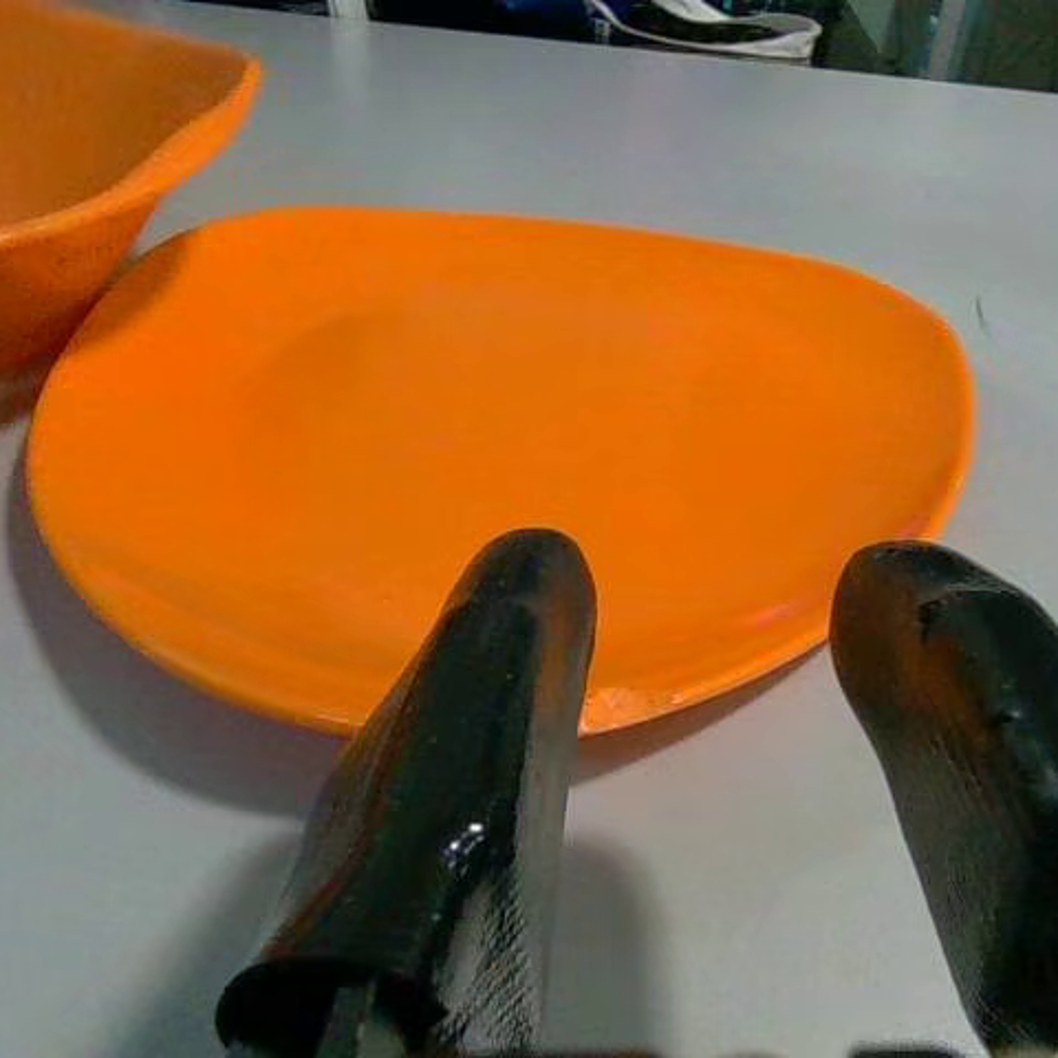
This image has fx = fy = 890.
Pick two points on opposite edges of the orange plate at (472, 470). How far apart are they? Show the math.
Real size ≈ 19.6 cm
Opposite edges: (29, 470), (962, 470)
Size in the image = 962 − 29 = 933 px
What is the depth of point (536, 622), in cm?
7.9
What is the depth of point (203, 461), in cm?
19.7
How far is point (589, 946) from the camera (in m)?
0.12
